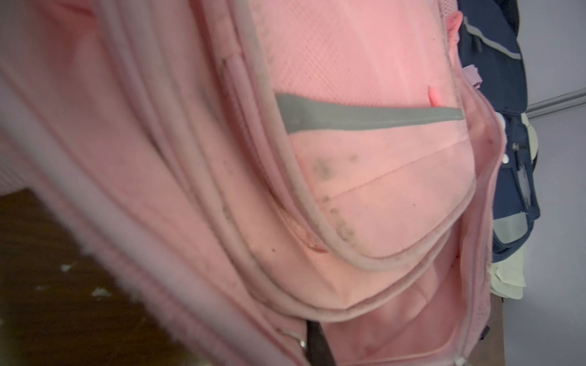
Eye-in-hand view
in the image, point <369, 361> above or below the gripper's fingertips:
Below.
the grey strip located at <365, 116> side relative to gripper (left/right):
Right.
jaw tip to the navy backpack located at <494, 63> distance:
43.2cm.
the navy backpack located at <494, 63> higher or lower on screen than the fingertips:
Higher.
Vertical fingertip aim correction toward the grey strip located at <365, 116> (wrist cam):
Up.
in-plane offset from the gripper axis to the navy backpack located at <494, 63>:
Right 30.4cm, then up 10.3cm.
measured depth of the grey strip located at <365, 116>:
8.2cm.
